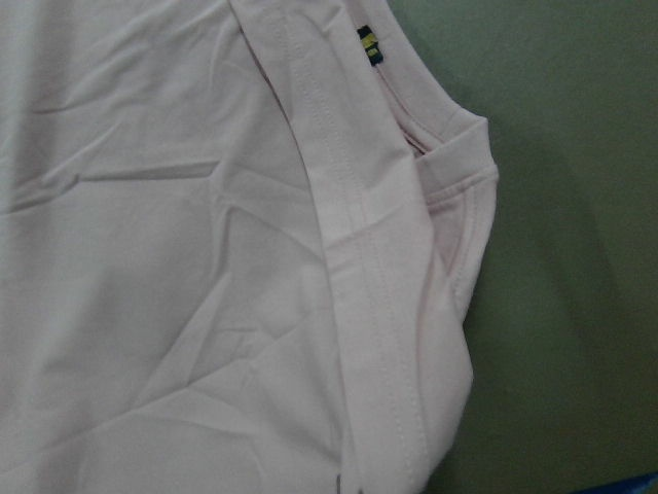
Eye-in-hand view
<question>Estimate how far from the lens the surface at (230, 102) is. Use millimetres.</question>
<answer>220</answer>
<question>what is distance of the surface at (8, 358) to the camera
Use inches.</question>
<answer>9.6</answer>
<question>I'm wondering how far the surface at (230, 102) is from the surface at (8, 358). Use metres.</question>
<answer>0.174</answer>
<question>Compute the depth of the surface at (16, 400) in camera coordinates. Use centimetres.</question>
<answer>24.2</answer>
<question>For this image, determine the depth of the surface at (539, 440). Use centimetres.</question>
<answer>21.4</answer>
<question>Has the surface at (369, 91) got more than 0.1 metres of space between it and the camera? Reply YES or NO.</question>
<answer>YES</answer>
